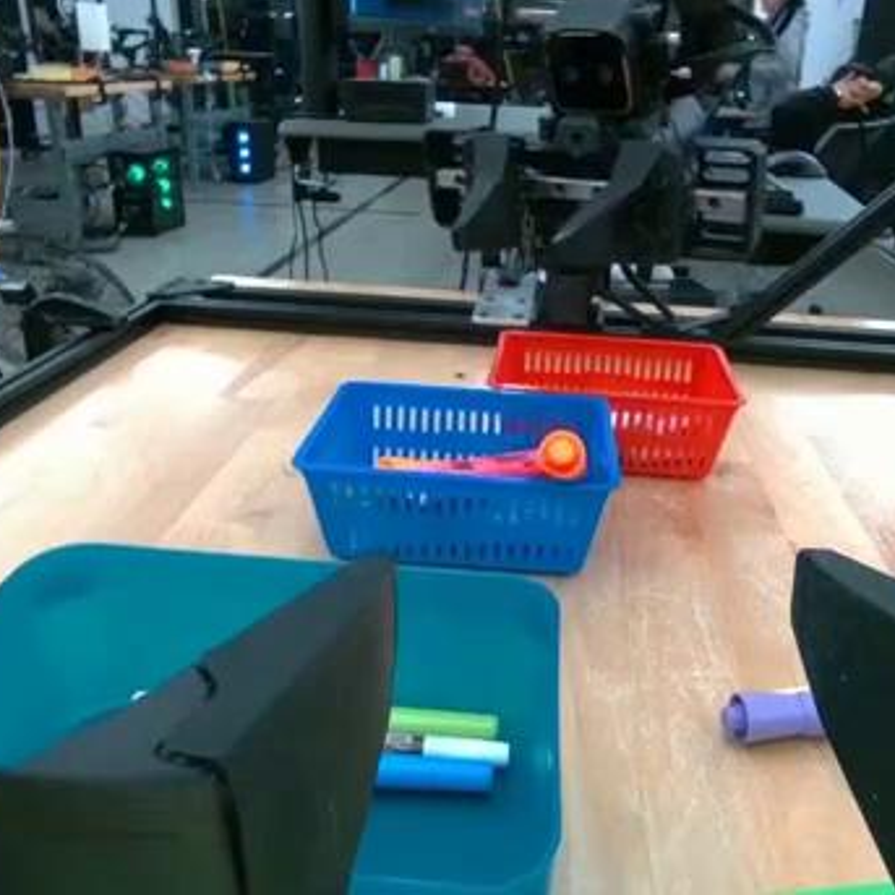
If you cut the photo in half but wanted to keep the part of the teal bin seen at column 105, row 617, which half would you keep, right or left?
Left

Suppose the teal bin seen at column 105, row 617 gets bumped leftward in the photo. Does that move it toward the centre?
No

